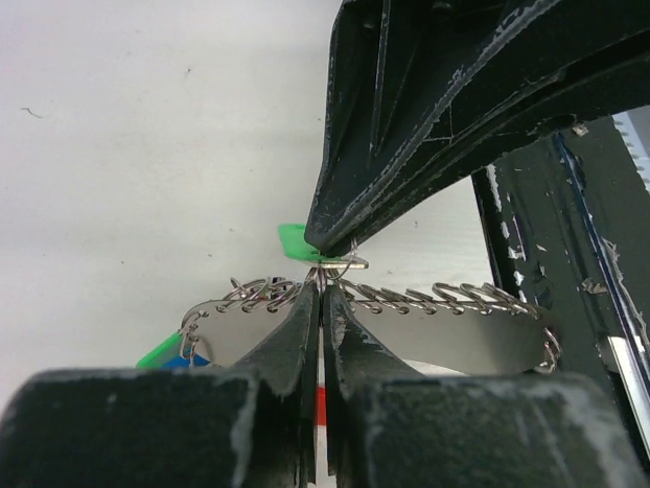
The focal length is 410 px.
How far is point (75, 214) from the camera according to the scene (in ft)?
0.813

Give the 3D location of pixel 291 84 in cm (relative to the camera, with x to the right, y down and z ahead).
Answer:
(-2.6, -12.2, 31.0)

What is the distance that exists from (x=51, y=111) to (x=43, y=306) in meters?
0.145

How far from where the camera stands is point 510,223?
26.7 cm

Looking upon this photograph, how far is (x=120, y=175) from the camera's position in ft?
0.862

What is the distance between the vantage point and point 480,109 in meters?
0.096

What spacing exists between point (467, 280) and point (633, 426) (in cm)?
11.3

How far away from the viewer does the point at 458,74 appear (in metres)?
0.090

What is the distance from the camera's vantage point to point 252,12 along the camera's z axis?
0.345 meters

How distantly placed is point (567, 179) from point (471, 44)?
228 mm

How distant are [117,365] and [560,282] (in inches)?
10.19

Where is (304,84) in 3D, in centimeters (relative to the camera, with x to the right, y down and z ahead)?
(-1.6, -12.3, 31.1)

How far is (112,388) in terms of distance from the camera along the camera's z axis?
0.107 feet

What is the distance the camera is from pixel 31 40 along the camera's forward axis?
31.1cm

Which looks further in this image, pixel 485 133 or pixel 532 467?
pixel 485 133

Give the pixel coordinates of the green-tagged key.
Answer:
(295, 239)

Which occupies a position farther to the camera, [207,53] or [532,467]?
[207,53]

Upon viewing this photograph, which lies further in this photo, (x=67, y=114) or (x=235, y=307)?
(x=67, y=114)
